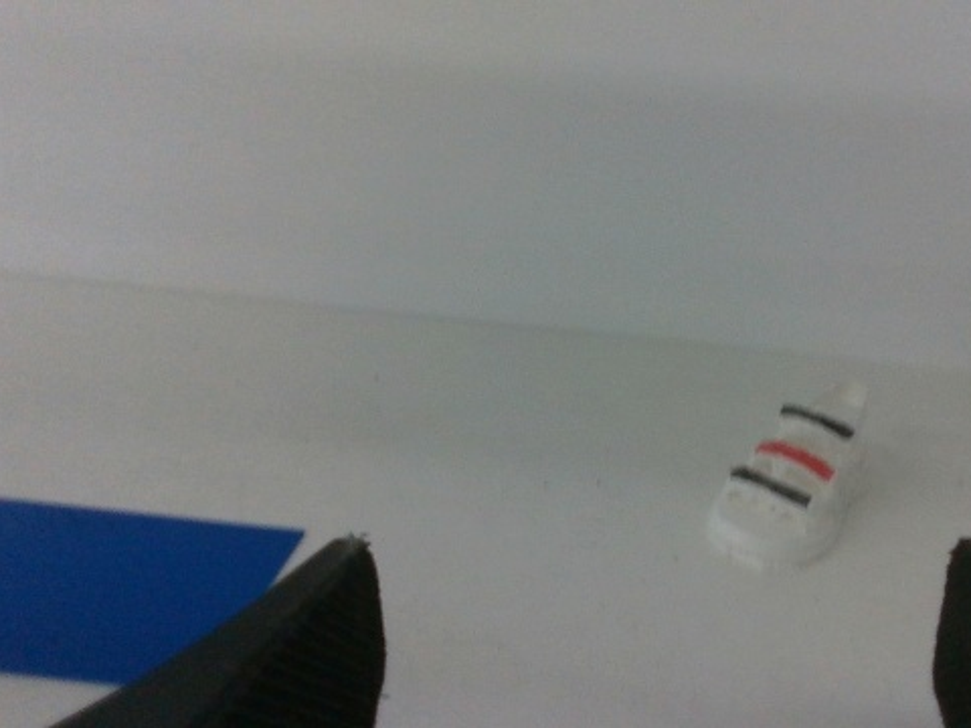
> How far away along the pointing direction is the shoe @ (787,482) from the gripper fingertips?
~27.7 centimetres
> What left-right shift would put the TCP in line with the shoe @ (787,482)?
Right: 7.5 centimetres
